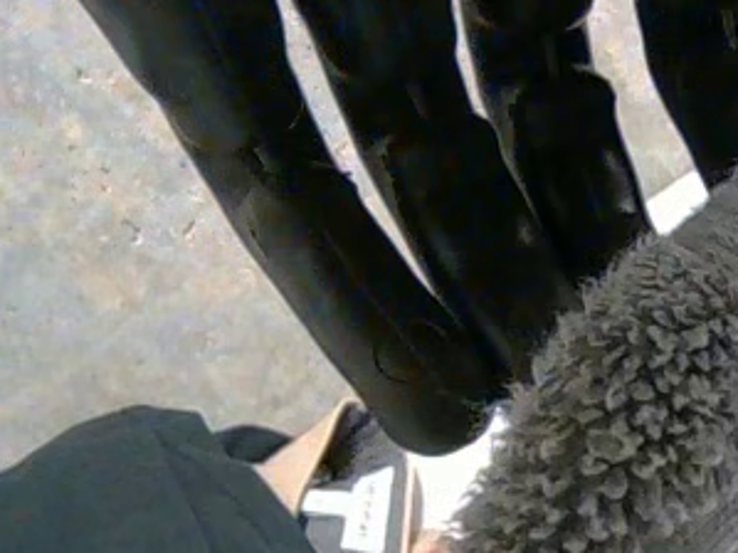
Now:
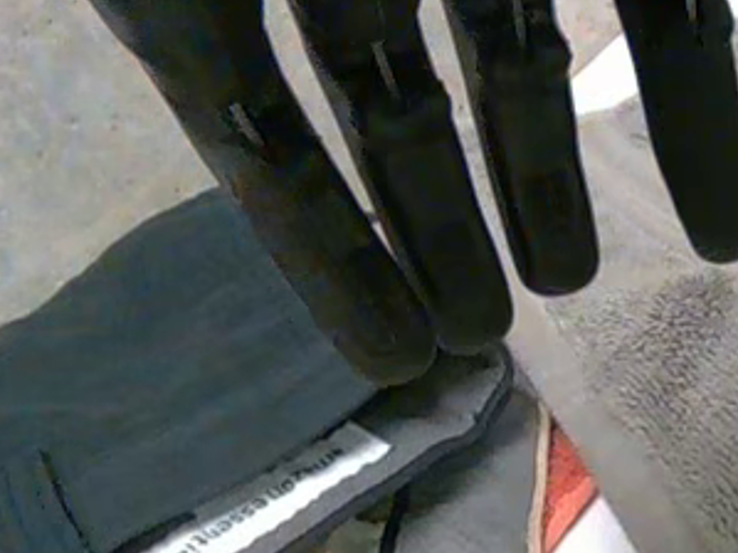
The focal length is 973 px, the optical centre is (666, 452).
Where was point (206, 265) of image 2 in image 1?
[126, 490]
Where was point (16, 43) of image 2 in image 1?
out of view
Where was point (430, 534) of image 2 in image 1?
out of view
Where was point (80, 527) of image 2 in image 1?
out of view
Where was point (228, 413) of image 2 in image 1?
out of view
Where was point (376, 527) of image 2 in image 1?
out of view
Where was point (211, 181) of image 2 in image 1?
[128, 373]
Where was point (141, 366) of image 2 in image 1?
out of view
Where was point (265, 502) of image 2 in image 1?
out of view
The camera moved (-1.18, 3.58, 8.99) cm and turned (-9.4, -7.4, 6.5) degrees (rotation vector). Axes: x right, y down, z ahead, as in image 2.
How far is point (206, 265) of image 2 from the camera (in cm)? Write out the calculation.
Match in image 1: (126, 490)
Lens distortion: small
Corrected for the turn = (126, 490) rotated by (9.4, 7.4, -6.5) degrees = (278, 383)
Shift in y = 383 - 265 = 118 px
Pixels from centre = 383 - 452 = -69 px
Depth = (focal length * move down - pixels from centre * move ahead) / shift = (973 * 3.58 - (-69) * 8.99) / 118 = (3483.34 - (-620.31)) / 118 = 4103.65 / 118 = 34.8 cm
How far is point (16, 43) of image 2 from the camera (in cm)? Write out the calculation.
Match in image 1: out of view, so can't triangulate
Depth ~ 49.5 cm
